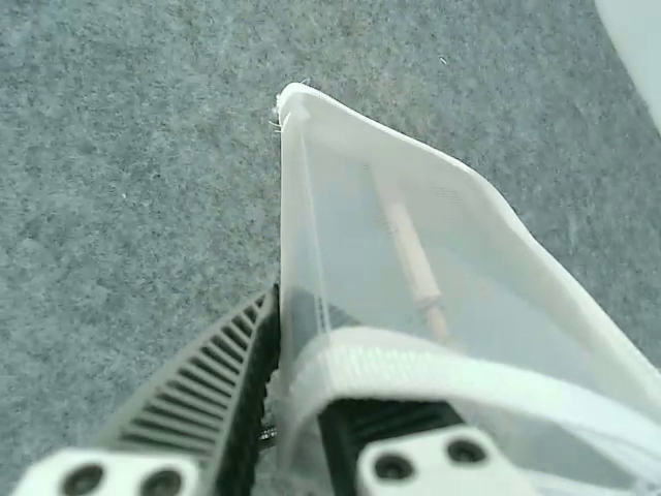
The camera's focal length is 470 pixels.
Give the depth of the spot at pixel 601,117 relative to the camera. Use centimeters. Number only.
32.9
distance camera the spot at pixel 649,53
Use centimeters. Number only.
33.5
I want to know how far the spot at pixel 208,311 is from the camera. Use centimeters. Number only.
24.0
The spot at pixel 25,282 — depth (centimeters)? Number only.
21.7
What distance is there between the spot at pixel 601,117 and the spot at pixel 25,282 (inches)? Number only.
14.5
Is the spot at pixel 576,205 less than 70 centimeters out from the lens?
Yes.
